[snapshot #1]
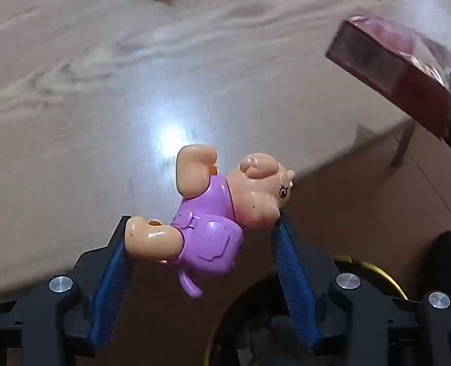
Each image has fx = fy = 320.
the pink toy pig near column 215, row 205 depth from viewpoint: 11.2 cm
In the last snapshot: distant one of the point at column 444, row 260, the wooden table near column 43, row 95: the point at column 444, row 260
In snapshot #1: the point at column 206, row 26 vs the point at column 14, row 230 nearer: the point at column 14, row 230
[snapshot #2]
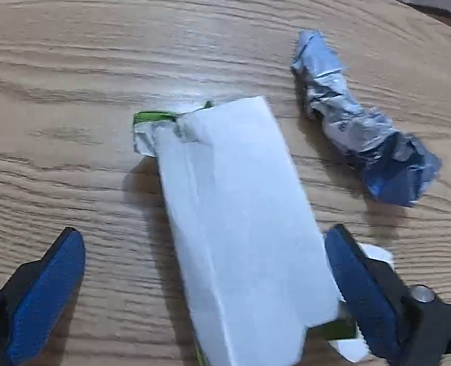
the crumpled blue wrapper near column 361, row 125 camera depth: 14.3 cm
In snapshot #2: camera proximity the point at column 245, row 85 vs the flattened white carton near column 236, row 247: the flattened white carton near column 236, row 247
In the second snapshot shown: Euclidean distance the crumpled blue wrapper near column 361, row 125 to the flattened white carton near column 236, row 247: 8.7 cm
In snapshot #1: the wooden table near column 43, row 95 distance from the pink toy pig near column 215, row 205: 19.7 cm
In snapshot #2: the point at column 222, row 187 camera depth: 10.7 cm
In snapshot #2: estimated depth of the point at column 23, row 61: 14.4 cm
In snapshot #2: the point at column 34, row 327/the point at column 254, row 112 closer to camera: the point at column 34, row 327
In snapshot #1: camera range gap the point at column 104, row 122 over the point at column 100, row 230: 3.6 cm
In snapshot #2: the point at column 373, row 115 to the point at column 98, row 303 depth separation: 3.2 cm
